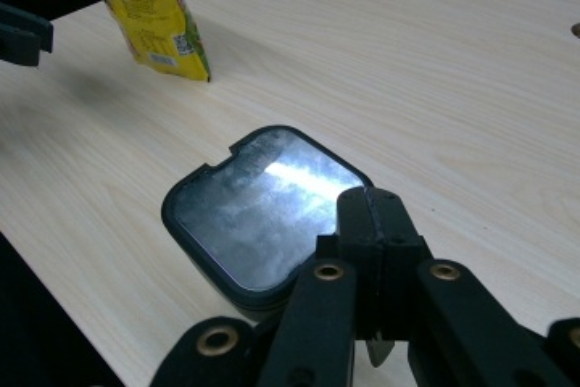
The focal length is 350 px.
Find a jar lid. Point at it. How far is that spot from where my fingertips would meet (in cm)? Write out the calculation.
Where the fingertips would meet: pixel (362, 213), depth ≈ 11.2 cm
Jar lid: pixel (263, 208), depth ≈ 14.1 cm
Forward = object depth - fingertip depth = 14.1 - 11.2 = 2.9 cm
Right of the fingertips ≈ -3.7 cm
Down from the fingertips ≈ 0.0 cm
Distance = √(forward² + right² + down²) = √(2.9² + (-3.7)² + 0.0²) = 4.7 cm
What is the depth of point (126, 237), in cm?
23.8
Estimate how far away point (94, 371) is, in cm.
19.1
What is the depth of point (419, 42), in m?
0.381
